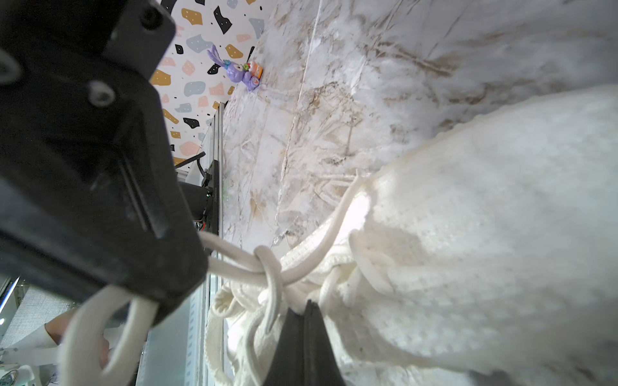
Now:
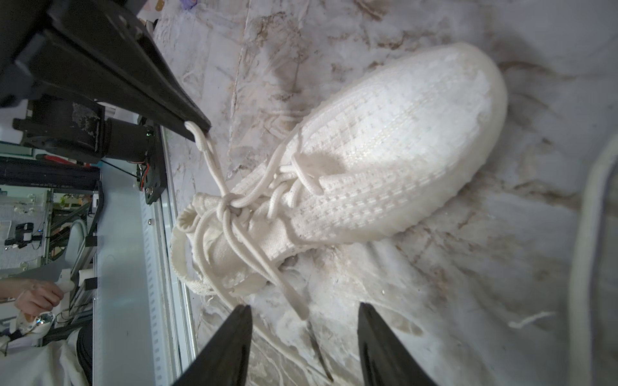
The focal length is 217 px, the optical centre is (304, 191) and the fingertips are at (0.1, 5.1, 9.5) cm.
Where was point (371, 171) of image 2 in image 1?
[473, 270]
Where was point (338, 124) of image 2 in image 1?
[408, 196]
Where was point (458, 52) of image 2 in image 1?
[609, 98]
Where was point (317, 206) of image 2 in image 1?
[385, 308]
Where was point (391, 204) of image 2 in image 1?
[515, 326]
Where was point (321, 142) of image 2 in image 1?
[387, 219]
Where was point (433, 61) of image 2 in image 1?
[560, 113]
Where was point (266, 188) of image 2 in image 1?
[313, 271]
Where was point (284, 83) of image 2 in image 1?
[336, 146]
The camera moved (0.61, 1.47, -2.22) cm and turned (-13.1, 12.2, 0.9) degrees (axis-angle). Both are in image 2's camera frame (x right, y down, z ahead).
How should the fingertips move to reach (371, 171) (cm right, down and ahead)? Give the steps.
Match in image 1: (473, 270)
Lens distortion: small, but non-square pixels can throw off triangulation
Depth ≈ 10.6 cm
Right of the camera = (x − centre x) × depth / focal length = (371 − 304) × 10.6 / 217 = 3.3 cm
Down from the camera = (y − centre y) × depth / focal length = (171 − 191) × 10.6 / 217 = -1.0 cm
From the fingertips = (right, down, depth) − fingertips = (3.3, -1.0, 10.6) − (0.1, 5.1, 9.5) = (3.2, -6.1, 1.1) cm
Between the fingers? no
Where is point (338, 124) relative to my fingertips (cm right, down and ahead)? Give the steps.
Match in image 1: (408, 196)
Lens distortion: small, but non-square pixels can throw off triangulation
Depth ≈ 12.3 cm
Right of the camera ≈ 1.9 cm
Down from the camera ≈ -3.5 cm
From the fingertips = (right, down, depth) − fingertips = (1.9, -3.5, 12.3) − (0.1, 5.1, 9.5) = (1.8, -8.6, 2.8) cm
Between the fingers? no
